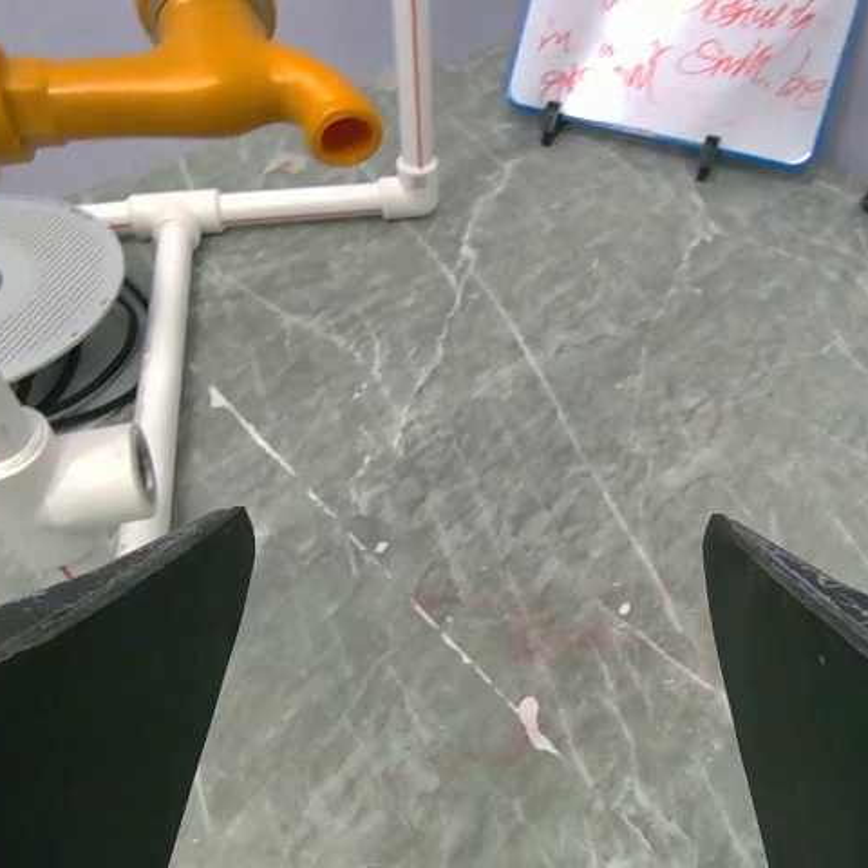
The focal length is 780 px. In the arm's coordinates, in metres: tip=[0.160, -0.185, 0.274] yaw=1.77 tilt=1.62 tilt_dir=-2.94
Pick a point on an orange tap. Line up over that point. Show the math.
Orange tap: at (221, 82)
Spot straight below the gripper: below the picture
Offset right in the picture ~ -0.071 m
Offset up in the picture ~ 0.109 m
Picture right, in the arm's axes = (cos(yaw), sin(yaw)) = (cos(1.77), sin(1.77)) = (-0.198, 0.980)
Picture up, in the arm's axes = (-sin(yaw), cos(yaw)) = (-0.980, -0.198)
Move = offset right * picture right + offset up * picture up = -0.071 * (-0.198, 0.980) + 0.109 * (-0.980, -0.198) = (-0.093, -0.091) m
Goal = tip + move = (0.160, -0.185) + (-0.093, -0.091) = (0.067, -0.276) m
Distance to move = sqrt((-0.093)**2 + (-0.091)**2) = 0.130 m
Lined up already (within 0.02 m)? 0.130 >= 0.02, so no
